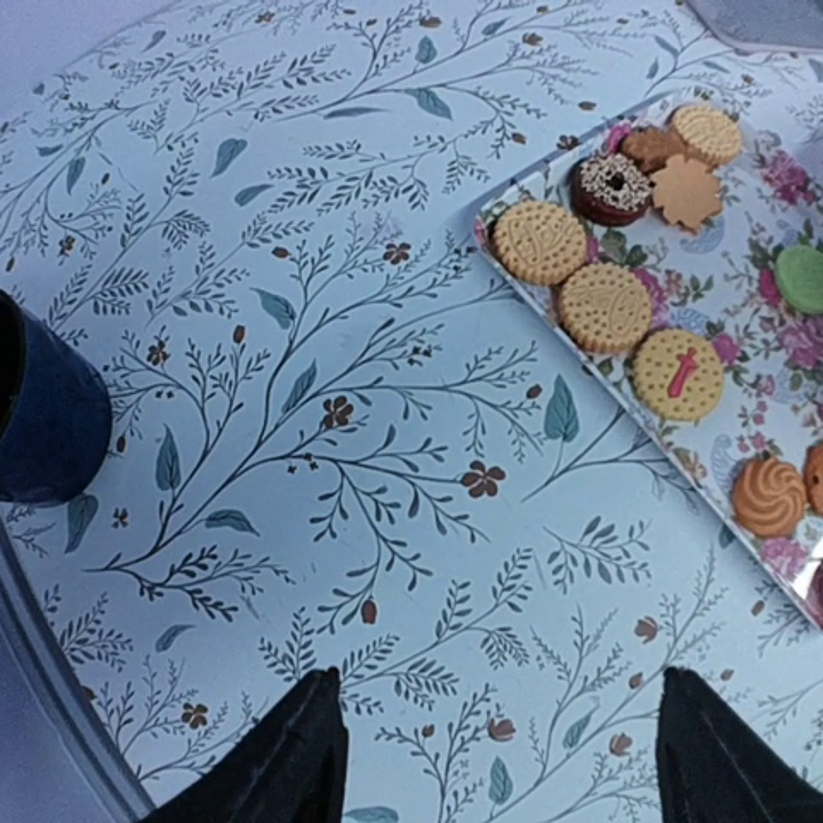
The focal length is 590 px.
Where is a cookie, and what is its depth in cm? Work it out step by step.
Position in the image: (606, 306)
Edges: (571, 275), (638, 341)
Span in the image = sqrt((638 - 571)**2 + (341 - 275)**2) = 94 px
True span ~ 4.7 cm
Distance from the camera = focal length * true span / span in the image = 590 * 4.7 / 94 = 29.5 cm
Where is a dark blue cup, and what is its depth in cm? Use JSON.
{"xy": [16, 412], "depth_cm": 17.5}
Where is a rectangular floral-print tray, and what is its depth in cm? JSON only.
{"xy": [748, 335], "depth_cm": 29.7}
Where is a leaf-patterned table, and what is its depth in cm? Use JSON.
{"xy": [299, 258], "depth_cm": 29.2}
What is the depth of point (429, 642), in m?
0.244
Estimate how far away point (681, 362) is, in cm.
28.2
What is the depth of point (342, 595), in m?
0.247
